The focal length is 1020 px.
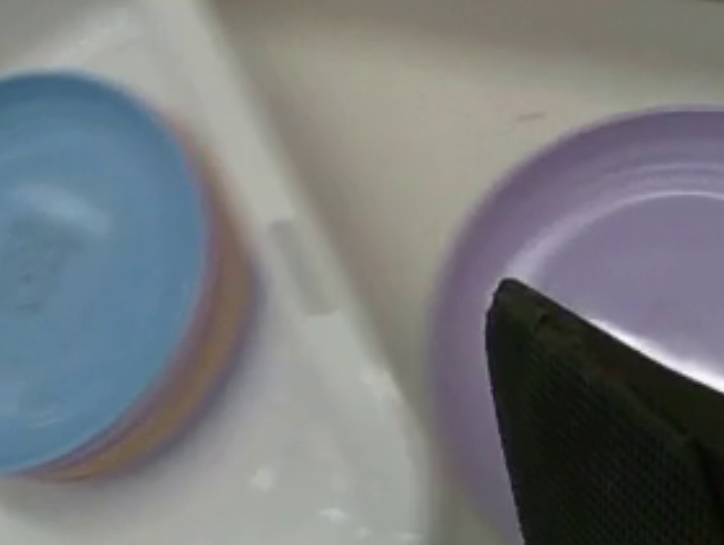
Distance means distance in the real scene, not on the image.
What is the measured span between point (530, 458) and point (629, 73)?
374 millimetres

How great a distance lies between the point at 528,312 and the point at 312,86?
413 millimetres

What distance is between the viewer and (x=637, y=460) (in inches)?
3.98

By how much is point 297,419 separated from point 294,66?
0.617 feet

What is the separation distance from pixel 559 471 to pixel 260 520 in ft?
1.210

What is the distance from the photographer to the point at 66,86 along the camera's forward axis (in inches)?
19.29

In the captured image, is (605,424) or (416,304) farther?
(416,304)

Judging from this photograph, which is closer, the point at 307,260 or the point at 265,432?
the point at 307,260

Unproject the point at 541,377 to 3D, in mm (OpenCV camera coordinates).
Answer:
(21, 12, 128)

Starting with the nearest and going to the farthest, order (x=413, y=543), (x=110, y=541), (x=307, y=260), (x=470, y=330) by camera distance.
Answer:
(x=413, y=543) → (x=307, y=260) → (x=470, y=330) → (x=110, y=541)

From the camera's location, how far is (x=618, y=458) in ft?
0.346

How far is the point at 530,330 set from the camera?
0.133m

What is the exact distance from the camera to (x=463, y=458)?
0.444 meters

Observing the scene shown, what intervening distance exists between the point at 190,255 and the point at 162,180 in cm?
4.4

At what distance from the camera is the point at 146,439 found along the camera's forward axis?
47.7cm

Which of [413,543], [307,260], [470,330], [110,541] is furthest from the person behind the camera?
[110,541]

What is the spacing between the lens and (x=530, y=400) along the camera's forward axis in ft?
0.438

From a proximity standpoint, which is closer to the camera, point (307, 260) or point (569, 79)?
point (307, 260)

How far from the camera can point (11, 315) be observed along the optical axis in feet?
1.574

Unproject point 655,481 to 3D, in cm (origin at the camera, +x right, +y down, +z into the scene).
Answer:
(2.6, 1.9, 9.8)

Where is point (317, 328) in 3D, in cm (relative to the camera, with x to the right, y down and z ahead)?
(-1.5, 1.8, 33.0)

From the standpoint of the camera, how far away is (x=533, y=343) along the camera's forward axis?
132mm

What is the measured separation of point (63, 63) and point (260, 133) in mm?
278
